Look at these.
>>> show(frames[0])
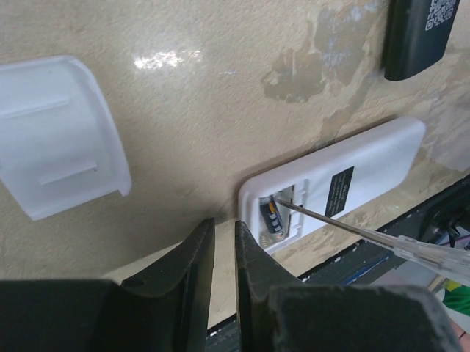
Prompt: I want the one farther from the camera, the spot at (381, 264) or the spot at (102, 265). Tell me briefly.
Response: The spot at (381, 264) is the more distant one.

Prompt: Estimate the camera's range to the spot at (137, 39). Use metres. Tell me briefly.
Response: Looks like 0.085 m.

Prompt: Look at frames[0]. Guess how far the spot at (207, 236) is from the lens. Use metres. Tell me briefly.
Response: Estimated at 0.117 m.

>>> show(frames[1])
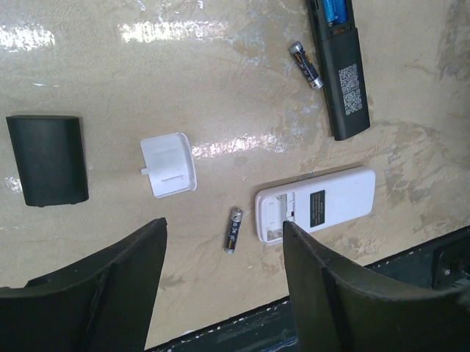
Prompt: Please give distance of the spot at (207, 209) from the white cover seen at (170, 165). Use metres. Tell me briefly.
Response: Estimated: 0.053 m.

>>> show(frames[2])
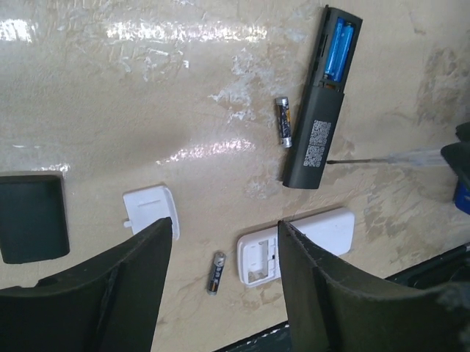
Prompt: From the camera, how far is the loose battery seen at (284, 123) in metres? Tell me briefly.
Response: That's 0.238 m.

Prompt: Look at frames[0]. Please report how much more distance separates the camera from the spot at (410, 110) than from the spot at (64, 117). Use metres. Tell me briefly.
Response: 0.113 m.

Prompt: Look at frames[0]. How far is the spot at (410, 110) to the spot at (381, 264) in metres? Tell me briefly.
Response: Just about 0.226 m.

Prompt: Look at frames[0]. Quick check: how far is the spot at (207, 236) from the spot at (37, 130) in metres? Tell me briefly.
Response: Around 0.069 m.

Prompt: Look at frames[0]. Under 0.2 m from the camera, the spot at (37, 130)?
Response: Yes

